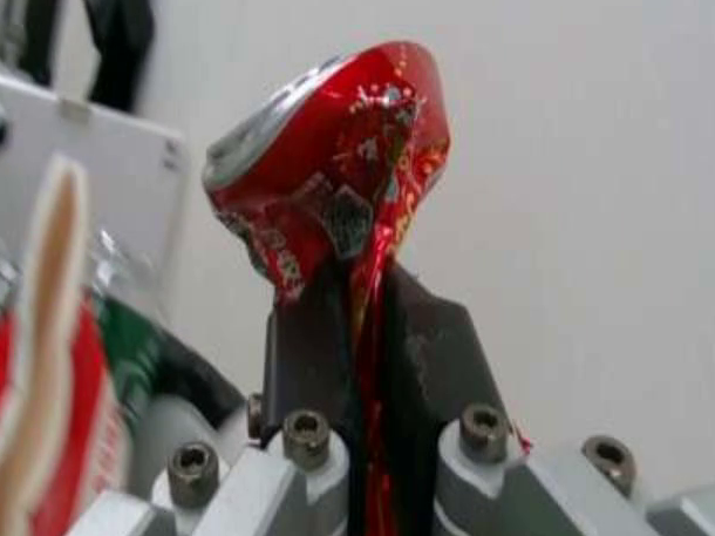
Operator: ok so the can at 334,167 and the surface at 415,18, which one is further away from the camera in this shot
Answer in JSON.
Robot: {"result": "surface at 415,18"}
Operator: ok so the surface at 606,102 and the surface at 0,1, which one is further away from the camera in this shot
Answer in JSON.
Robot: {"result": "surface at 0,1"}
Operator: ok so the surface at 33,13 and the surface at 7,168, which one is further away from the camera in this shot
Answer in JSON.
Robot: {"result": "surface at 33,13"}
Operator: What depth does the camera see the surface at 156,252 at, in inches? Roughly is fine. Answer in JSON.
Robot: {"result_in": 36}
